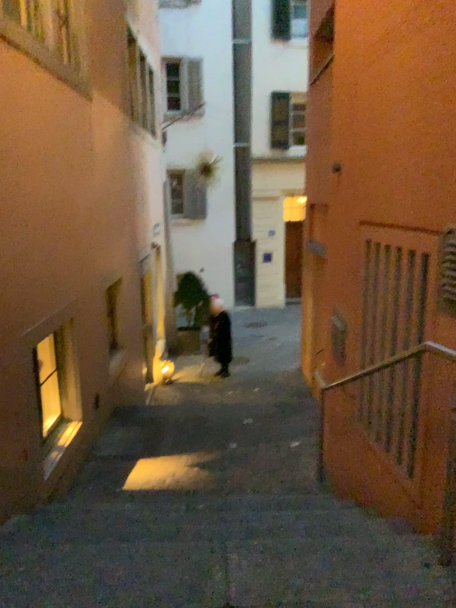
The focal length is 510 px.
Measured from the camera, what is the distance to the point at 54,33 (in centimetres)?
401

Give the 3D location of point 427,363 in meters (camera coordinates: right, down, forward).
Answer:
(0.89, 0.29, 2.26)

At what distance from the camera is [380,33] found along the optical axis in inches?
104

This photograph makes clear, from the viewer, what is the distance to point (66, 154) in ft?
13.8

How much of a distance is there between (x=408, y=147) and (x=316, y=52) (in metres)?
2.09

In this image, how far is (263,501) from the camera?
3.05 meters

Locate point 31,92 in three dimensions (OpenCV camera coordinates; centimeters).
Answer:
(-131, -137, 339)

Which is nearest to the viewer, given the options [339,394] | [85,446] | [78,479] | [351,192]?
[351,192]

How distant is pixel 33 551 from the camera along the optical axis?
2.22 metres

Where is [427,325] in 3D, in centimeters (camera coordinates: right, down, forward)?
(89, 12, 225)

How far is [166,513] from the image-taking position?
2.71 metres

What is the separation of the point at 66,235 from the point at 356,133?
244 centimetres

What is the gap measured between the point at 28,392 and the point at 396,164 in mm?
2581

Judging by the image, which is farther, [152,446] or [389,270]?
[152,446]

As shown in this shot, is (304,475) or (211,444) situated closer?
(304,475)

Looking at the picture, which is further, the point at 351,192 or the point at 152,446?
the point at 152,446

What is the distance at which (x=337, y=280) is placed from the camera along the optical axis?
3.53 metres

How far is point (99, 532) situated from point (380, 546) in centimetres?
130

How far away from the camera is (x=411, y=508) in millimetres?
2471

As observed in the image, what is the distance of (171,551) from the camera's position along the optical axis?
2.17m

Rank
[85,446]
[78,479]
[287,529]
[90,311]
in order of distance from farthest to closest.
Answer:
[90,311]
[85,446]
[78,479]
[287,529]

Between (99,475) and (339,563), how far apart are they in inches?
97.9

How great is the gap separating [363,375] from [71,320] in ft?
8.36
